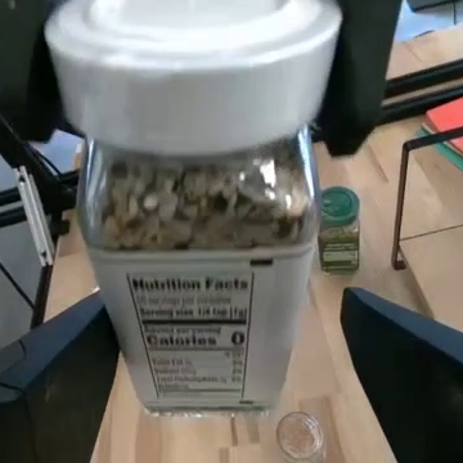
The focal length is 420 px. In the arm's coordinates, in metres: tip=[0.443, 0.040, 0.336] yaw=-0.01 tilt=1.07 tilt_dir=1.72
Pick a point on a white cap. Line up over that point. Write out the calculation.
White cap: at (192, 76)
Where the gripper would land: (235, 304)
Gap right in the picture ~ 0.009 m (measured in the arm's xy plane; from this camera angle, the point appears left of the landing spot)
Gap up in the picture ~ -0.008 m (measured in the arm's xy plane; from this camera angle, the point appears above the landing spot)
Picture right, in the arm's axes = (cos(yaw), sin(yaw)) = (cos(-0.01), sin(-0.01)) = (1.000, -0.010)
Picture up, in the arm's axes = (-sin(yaw), cos(yaw)) = (0.010, 1.000)
Move = gap right * picture right + gap up * picture up = 0.009 * (1.000, -0.010) + (-0.008) * (0.010, 1.000) = (0.009, -0.008) m
Goal = tip + move = (0.443, 0.040) + (0.009, -0.008) = (0.452, 0.032) m
Distance to move = sqrt(0.009**2 + (-0.008)**2) = 0.012 m
Lined up before the move (within 0.02 m)? 0.012 < 0.02, so yes
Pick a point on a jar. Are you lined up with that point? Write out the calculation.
Jar: at (340, 199)
Where the gripper would land: (235, 304)
Gap right in the picture ~ 0.073 m
Gap up in the picture ~ 0.235 m
Picture right, in the arm's axes = (cos(yaw), sin(yaw)) = (cos(-0.01), sin(-0.01)) = (1.000, -0.010)
Picture up, in the arm's axes = (-sin(yaw), cos(yaw)) = (0.010, 1.000)
Move = gap right * picture right + gap up * picture up = 0.073 * (1.000, -0.010) + 0.235 * (0.010, 1.000) = (0.075, 0.234) m
Goal = tip + move = (0.443, 0.040) + (0.075, 0.234) = (0.518, 0.274) m
Distance to move = sqrt(0.075**2 + 0.234**2) = 0.246 m
Lined up (within 0.02 m)? 0.246 >= 0.02, so no
